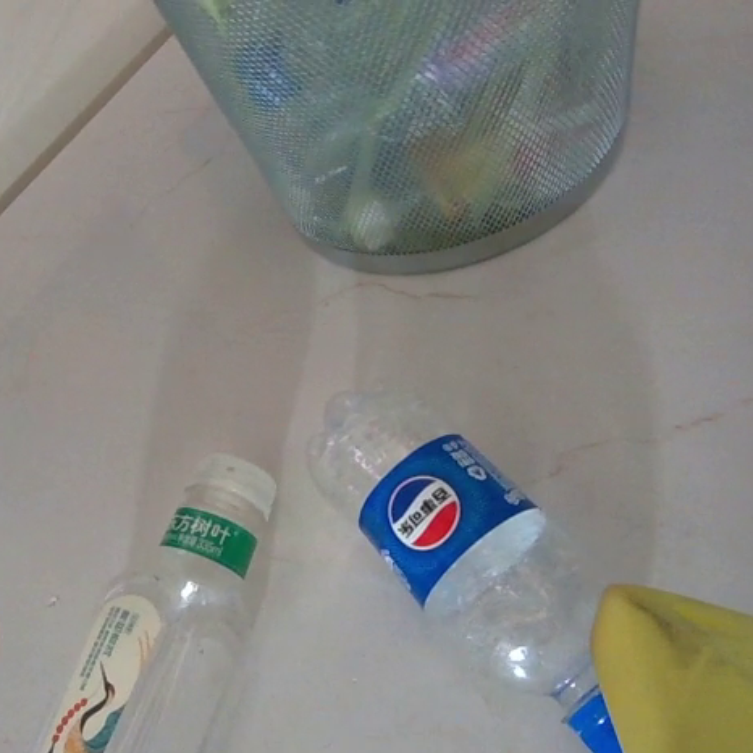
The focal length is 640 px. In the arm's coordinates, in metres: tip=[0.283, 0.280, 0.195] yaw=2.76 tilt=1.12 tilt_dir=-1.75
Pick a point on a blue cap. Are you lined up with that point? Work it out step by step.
Blue cap: pixel (590, 719)
Where the gripper would land if it went straight down: (475, 745)
Error right in the picture ≈ 0.040 m
Error up in the picture ≈ 0.002 m
Picture right, in the arm's axes = (cos(yaw), sin(yaw)) = (cos(2.76), sin(2.76)) = (-0.928, 0.372)
Picture up, in the arm's axes = (-sin(yaw), cos(yaw)) = (-0.372, -0.928)
Move = error right × picture right + error up × picture up = 0.040 × (-0.928, 0.372) + 0.002 × (-0.372, -0.928) = (-0.038, 0.013) m
Target = tip + move = (0.283, 0.280) + (-0.038, 0.013) = (0.245, 0.293) m
Length of the move = √((-0.038)² + 0.013²) = 0.040 m
Lined up (within 0.02 m)? 0.040 ≥ 0.02, so no
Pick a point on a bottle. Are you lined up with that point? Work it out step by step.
Bottle: pixel (490, 566)
Where the gripper would land if it went straight down: (475, 745)
Error right in the picture ≈ 0.020 m
Error up in the picture ≈ 0.046 m
Picture right, in the arm's axes = (cos(yaw), sin(yaw)) = (cos(2.76), sin(2.76)) = (-0.928, 0.372)
Picture up, in the arm's axes = (-sin(yaw), cos(yaw)) = (-0.372, -0.928)
Move = error right × picture right + error up × picture up = 0.020 × (-0.928, 0.372) + 0.046 × (-0.372, -0.928) = (-0.036, -0.035) m
Target = tip + move = (0.283, 0.280) + (-0.036, -0.035) = (0.247, 0.245) m
Length of the move = √((-0.036)² + (-0.035)²) = 0.050 m
Lined up (within 0.02 m)? 0.050 ≥ 0.02, so no
